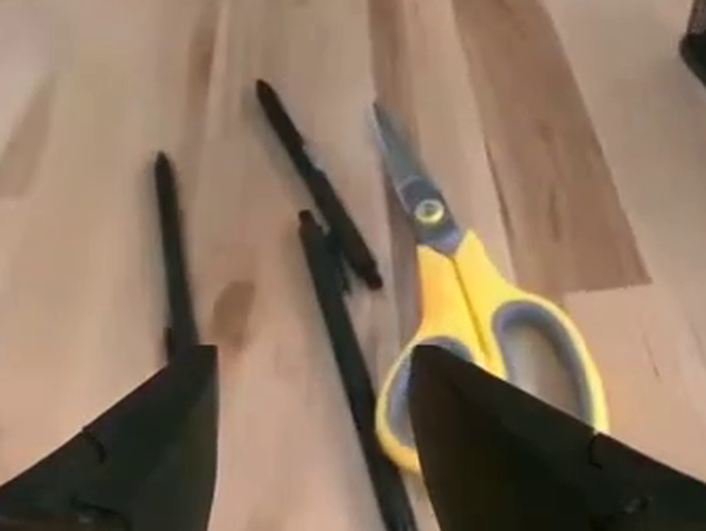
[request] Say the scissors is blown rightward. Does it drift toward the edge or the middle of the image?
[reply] The edge
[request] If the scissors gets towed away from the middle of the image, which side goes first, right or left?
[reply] Right
